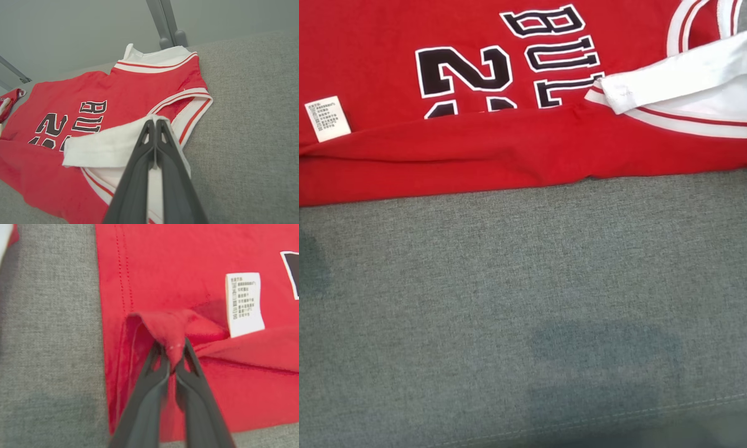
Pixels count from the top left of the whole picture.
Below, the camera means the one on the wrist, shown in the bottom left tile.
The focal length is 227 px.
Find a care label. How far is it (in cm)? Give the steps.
Location: (244, 304)
Edges: (241, 272), (247, 333)
Span in the image = sqrt((247 - 241)^2 + (333 - 272)^2) = 61 px
Real span ≈ 3.3 cm
Distance from the camera = focal length * real span / span in the image = 227 * 3.3 / 61 = 12.3 cm
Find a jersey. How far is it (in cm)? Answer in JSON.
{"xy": [193, 231], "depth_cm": 15.9}
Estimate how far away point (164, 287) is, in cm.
13.6
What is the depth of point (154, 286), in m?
0.135
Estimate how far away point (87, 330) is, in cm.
11.8
